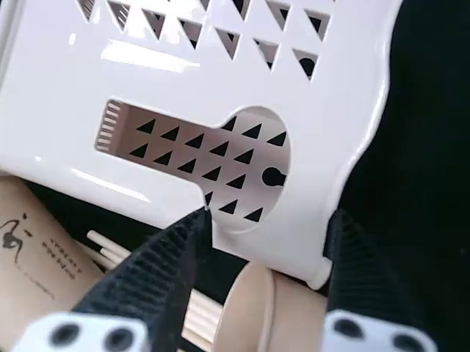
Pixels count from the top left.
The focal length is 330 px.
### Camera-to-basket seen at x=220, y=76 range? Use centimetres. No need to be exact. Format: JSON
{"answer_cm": 14}

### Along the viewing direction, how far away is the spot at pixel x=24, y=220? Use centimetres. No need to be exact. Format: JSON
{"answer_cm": 17}

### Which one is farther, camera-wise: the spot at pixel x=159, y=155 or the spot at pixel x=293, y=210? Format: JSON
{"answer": "spot at pixel x=159, y=155"}

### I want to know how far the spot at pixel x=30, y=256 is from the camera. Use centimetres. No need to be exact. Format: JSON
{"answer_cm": 16}

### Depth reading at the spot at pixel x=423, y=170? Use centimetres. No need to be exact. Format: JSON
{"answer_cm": 19}

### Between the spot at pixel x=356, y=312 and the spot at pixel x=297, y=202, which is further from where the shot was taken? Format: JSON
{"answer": "spot at pixel x=297, y=202"}

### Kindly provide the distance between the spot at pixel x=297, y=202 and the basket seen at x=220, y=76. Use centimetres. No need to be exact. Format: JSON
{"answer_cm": 6}

